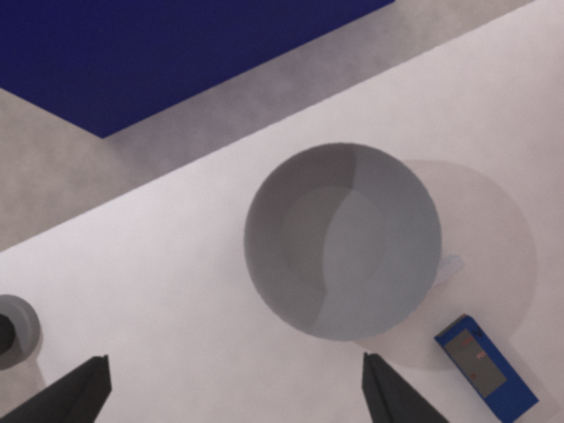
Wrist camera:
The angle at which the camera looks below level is 87 degrees.
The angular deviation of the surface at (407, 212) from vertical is 31 degrees.
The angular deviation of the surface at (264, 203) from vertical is 24 degrees.
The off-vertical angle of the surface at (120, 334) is 90 degrees.
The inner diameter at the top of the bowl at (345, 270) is 20 centimetres.
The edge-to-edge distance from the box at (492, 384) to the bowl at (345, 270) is 8 centimetres.
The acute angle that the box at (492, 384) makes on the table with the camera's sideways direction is 52 degrees.
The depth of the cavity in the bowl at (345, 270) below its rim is 8 centimetres.
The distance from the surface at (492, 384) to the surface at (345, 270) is 21 centimetres.
